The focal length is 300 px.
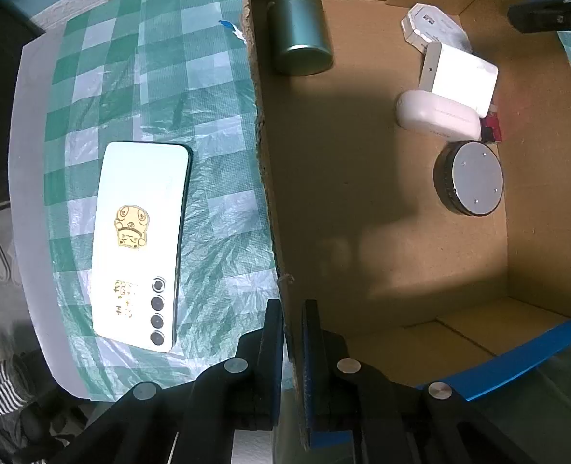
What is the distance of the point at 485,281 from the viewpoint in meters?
0.224

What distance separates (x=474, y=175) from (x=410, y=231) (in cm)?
6.9

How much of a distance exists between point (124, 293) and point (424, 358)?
0.733 feet

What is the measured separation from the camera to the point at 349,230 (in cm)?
21.4

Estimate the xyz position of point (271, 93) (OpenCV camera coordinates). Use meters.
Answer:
(-0.011, -0.104, 0.206)

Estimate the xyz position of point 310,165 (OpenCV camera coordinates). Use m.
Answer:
(0.018, -0.048, 0.210)

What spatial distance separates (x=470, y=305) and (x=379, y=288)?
0.318 feet

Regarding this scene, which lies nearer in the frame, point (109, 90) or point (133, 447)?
point (133, 447)

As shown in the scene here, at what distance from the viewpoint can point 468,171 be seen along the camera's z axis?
189mm

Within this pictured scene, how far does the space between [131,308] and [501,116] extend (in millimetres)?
360

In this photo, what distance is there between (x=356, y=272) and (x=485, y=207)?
0.116m

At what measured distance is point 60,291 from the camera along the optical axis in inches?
8.02

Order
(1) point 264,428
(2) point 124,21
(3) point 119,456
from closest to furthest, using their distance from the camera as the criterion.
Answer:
1. (3) point 119,456
2. (1) point 264,428
3. (2) point 124,21

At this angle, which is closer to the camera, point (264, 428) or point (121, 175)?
point (264, 428)

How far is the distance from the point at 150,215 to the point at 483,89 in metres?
0.280

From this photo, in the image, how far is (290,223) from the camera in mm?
211

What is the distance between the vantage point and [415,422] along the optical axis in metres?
0.061

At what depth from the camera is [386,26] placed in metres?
0.208

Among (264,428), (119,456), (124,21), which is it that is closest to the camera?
(119,456)

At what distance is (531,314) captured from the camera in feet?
0.586

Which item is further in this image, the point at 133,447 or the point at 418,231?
the point at 418,231

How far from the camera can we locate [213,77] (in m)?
0.204

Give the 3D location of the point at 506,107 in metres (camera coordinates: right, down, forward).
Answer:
(0.199, -0.112, 0.195)
